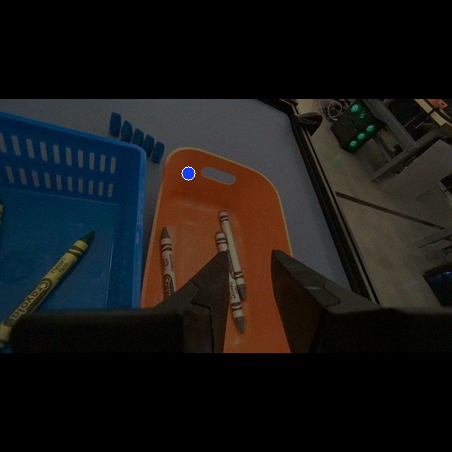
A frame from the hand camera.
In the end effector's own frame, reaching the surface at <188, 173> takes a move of 0.04 meters left, 0.03 meters up and 0.11 meters forward.
